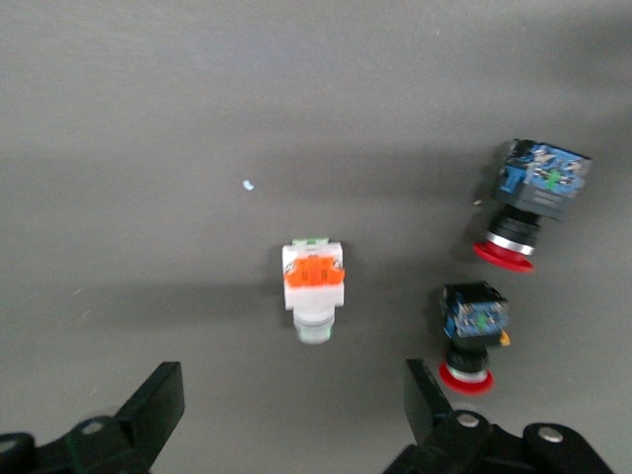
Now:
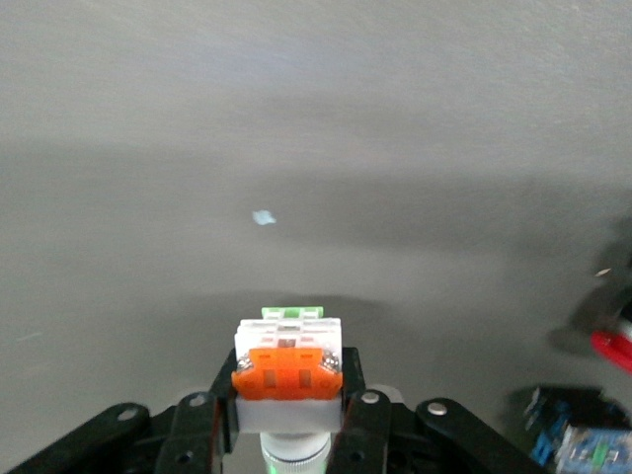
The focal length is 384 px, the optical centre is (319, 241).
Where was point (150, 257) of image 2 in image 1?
[165, 222]
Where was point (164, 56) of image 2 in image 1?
[166, 76]
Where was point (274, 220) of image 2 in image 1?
[253, 187]
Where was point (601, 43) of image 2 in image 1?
[457, 54]
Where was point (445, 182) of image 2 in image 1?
[369, 150]
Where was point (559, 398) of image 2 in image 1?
[458, 291]
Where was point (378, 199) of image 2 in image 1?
[325, 166]
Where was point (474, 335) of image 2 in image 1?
[400, 255]
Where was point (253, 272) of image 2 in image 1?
[242, 225]
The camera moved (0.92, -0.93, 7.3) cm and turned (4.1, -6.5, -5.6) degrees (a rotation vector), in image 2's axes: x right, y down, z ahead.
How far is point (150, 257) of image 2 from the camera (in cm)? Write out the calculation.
Same point in image 1: (165, 222)
Lens distortion: small
Without the rotation = (165, 222) rotated by (-4.1, 6.5, 5.6) degrees = (215, 237)
Disparity in x = 215 - 150 = 65 px
Pixels from centre = 215 - 319 = -104 px
Depth = (focal length * move right - pixels from centre * move ahead) / disparity = (384 * 0.92 - (-104) * 7.3) / 65 = (353.28 - (-759.2)) / 65 = 1112.48 / 65 = 17.1 cm
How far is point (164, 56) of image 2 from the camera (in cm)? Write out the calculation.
Same point in image 1: (166, 76)
Lens distortion: small
Without the rotation = (166, 76) rotated by (-4.1, 6.5, 5.6) degrees = (232, 102)
Disparity in x = 232 - 164 = 68 px
Pixels from centre = 232 - 319 = -87 px
Depth = (focal length * move right - pixels from centre * move ahead) / disparity = (384 * 0.92 - (-87) * 7.3) / 68 = (353.28 - (-635.1)) / 68 = 988.38 / 68 = 14.5 cm
